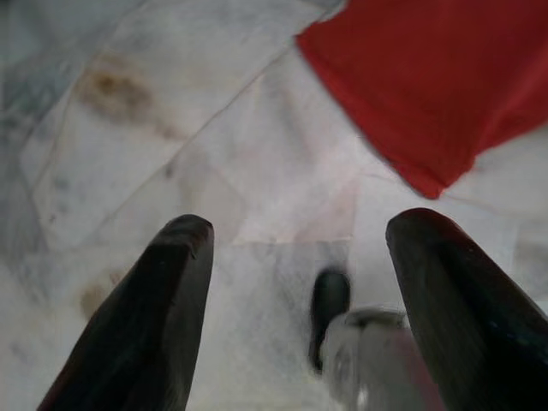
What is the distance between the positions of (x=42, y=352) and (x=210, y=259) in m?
0.761

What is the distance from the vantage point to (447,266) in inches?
2.74

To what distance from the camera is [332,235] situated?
2.051ft

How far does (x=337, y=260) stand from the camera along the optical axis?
62.4cm

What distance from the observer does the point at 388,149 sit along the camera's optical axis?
1.885 feet

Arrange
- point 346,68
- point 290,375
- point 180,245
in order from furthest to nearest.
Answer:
point 290,375, point 346,68, point 180,245

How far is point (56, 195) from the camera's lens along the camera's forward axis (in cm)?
66.5

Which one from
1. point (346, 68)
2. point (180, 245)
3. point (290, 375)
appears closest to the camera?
point (180, 245)

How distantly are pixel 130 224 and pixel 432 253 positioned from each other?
662 mm

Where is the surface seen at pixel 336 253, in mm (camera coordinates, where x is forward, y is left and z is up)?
(624, -108, -86)

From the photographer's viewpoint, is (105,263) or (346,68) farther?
(105,263)

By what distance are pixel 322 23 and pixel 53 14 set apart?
0.574 meters

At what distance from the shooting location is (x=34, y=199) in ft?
2.189

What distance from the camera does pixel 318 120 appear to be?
63.0 centimetres

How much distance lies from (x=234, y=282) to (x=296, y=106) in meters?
0.345

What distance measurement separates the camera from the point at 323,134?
62.9cm

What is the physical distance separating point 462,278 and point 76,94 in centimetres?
77.9

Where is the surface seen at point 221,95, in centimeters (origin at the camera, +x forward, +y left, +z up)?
(64.8, 10.5, 20.9)

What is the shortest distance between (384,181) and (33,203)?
2.197 ft

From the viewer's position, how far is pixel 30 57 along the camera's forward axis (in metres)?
0.697

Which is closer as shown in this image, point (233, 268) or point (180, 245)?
point (180, 245)

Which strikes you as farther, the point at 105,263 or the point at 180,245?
the point at 105,263

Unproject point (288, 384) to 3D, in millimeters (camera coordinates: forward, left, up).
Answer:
(625, -20, -325)
